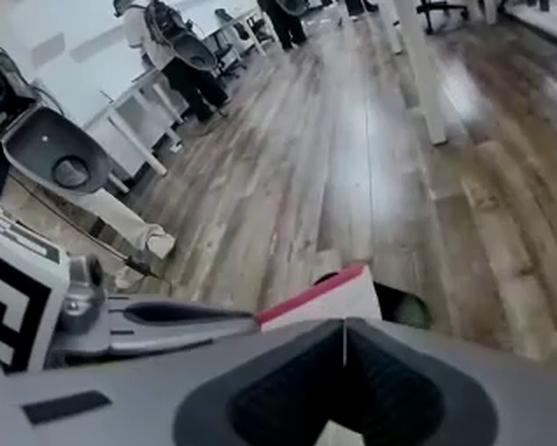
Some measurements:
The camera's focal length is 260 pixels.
What is the depth value of the spot at (156, 236)? Reply in plain English. The depth is 1.39 m.
How far is the spot at (167, 160) away from the spot at (156, 236)? Reply in plain English. ~1.47 m
Which of the spot at (167, 160) and the spot at (149, 228) is at the greater distance from the camera? Reply in plain English. The spot at (167, 160) is the more distant one.
Let me know the depth of the spot at (146, 6). Reply in plain English. The spot at (146, 6) sits about 1.95 m away.
From where the camera stands, is the spot at (319, 60) or the spot at (398, 182) closer? Reply in plain English. That would be the spot at (398, 182).
Give me the range from the camera to the spot at (379, 39). Reply in plain English. Estimated at 1.81 m.
Give an estimate of the distance between the spot at (398, 182) and the spot at (379, 39). Reply in plain English. 1.78 m or so.
